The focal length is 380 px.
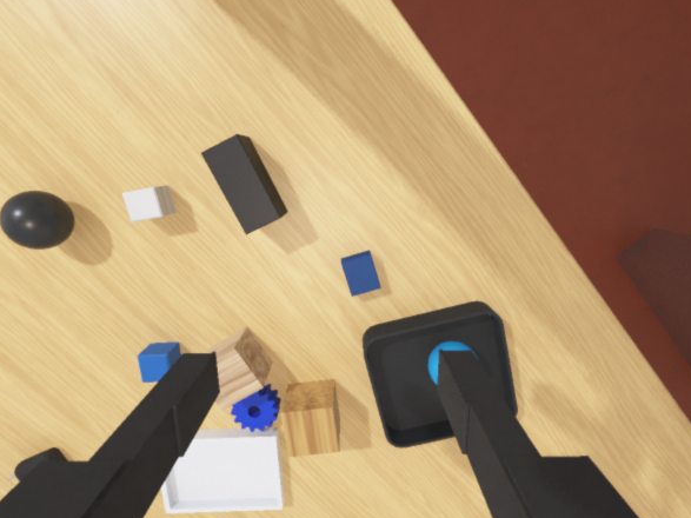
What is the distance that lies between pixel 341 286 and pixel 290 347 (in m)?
0.071

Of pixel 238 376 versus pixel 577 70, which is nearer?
pixel 238 376

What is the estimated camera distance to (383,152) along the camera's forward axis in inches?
11.39

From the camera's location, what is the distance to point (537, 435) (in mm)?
351

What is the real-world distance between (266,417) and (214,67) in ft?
0.913

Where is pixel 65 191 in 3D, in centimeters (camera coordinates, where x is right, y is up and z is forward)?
(-21.6, 5.2, 29.7)

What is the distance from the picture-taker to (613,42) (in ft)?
3.632

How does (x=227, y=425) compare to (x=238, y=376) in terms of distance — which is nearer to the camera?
(x=238, y=376)

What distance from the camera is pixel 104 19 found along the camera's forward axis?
0.878ft

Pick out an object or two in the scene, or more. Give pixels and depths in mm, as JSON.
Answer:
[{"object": "block", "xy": [360, 273], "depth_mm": 297}, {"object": "tray", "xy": [411, 377], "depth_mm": 333}, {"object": "cube", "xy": [240, 367], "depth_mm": 290}, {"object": "gear", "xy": [254, 413], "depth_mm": 332}]

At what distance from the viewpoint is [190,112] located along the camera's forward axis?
0.282 meters

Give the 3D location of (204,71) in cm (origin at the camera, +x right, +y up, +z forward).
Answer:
(-10.2, 13.5, 27.6)

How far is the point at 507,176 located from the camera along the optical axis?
0.963 feet

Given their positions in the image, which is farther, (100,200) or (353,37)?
(100,200)

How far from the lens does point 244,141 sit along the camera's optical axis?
0.861 feet

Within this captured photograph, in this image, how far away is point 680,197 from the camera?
1.216m

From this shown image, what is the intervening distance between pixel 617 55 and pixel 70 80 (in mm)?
1380

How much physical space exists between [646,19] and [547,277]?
125.8cm
